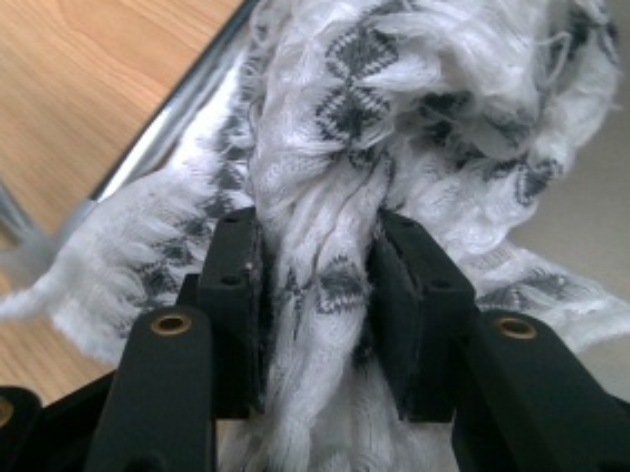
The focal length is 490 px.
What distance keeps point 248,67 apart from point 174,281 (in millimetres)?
53

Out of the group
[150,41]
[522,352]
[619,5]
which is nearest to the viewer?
[522,352]

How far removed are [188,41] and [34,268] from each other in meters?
0.110

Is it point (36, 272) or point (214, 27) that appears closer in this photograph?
point (36, 272)

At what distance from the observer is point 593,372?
0.324 feet

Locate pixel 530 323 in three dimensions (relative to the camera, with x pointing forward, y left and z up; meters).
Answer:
(0.071, -0.030, -0.012)

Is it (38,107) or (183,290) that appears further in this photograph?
(38,107)

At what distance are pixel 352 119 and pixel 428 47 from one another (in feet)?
0.056

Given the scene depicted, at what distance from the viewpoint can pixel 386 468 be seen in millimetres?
80

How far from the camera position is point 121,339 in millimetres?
92

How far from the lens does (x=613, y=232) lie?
0.134 meters

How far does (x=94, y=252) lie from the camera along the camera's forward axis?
0.099 meters

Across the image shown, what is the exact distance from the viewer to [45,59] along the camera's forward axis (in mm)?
162

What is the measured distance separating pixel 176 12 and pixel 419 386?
0.541ft

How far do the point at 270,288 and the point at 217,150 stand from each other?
0.044 metres

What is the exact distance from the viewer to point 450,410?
7.8 centimetres

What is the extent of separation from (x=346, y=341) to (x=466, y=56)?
0.052 meters

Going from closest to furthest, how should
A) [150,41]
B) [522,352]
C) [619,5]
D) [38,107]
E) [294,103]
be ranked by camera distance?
[522,352] < [294,103] < [38,107] < [150,41] < [619,5]

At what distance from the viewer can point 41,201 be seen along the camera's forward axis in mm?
131

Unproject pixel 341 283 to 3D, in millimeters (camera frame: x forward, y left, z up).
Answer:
(84, -4, -8)

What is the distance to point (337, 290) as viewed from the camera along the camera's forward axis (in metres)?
0.083

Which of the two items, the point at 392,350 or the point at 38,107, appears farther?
the point at 38,107

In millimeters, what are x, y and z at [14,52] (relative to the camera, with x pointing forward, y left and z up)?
(164, 108, 66)
